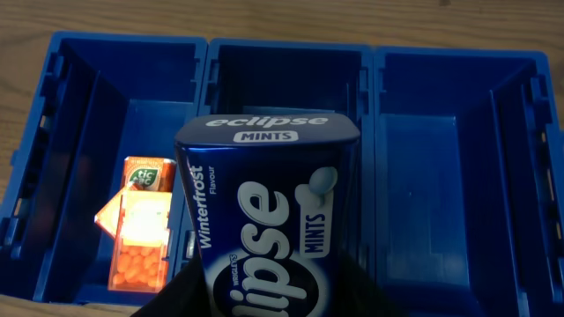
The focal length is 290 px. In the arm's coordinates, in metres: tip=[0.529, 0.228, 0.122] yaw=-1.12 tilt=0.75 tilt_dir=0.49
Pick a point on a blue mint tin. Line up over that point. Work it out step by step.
Blue mint tin: pixel (268, 219)
Where the gripper would land: (281, 249)
Offset right in the image ≈ -0.001 m
Offset up in the image ≈ 0.008 m
Image right, in the arm's axes = (cos(yaw), sin(yaw)) = (cos(-1.12), sin(-1.12)) = (0.436, -0.900)
Image up, in the arm's axes = (-sin(yaw), cos(yaw)) = (0.900, 0.436)
Move = offset right * image right + offset up * image up = -0.001 * (0.436, -0.900) + 0.008 * (0.900, 0.436) = (0.007, 0.004) m
New position = tip + move = (0.529, 0.228) + (0.007, 0.004) = (0.536, 0.232) m
Distance to move = sqrt(0.007^2 + 0.004^2) = 0.008 m
Already lined up (within 0.02 m)? 0.008 < 0.02, so yes
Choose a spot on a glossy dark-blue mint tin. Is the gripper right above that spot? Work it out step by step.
Glossy dark-blue mint tin: pixel (263, 238)
Where the gripper would land: (281, 249)
Offset right in the image ≈ -0.001 m
Offset up in the image ≈ 0.004 m
Image right, in the arm's axes = (cos(yaw), sin(yaw)) = (cos(-1.12), sin(-1.12)) = (0.436, -0.900)
Image up, in the arm's axes = (-sin(yaw), cos(yaw)) = (0.900, 0.436)
Move = offset right * image right + offset up * image up = -0.001 * (0.436, -0.900) + 0.004 * (0.900, 0.436) = (0.003, 0.003) m
New position = tip + move = (0.529, 0.228) + (0.003, 0.003) = (0.532, 0.231) m
Distance to move = sqrt(0.003^2 + 0.003^2) = 0.004 m
Lined up (within 0.02 m)? 0.004 < 0.02, so yes
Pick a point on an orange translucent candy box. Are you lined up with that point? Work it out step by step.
Orange translucent candy box: pixel (140, 238)
Where the gripper would land: (281, 249)
Offset right in the image ≈ -0.093 m
Offset up in the image ≈ 0.001 m
Image right, in the arm's axes = (cos(yaw), sin(yaw)) = (cos(-1.12), sin(-1.12)) = (0.436, -0.900)
Image up, in the arm's axes = (-sin(yaw), cos(yaw)) = (0.900, 0.436)
Move = offset right * image right + offset up * image up = -0.093 * (0.436, -0.900) + 0.001 * (0.900, 0.436) = (-0.040, 0.084) m
New position = tip + move = (0.529, 0.228) + (-0.040, 0.084) = (0.489, 0.312) m
Distance to move = sqrt((-0.040)^2 + 0.084^2) = 0.093 m
Lined up (within 0.02 m)? 0.093 >= 0.02, so no
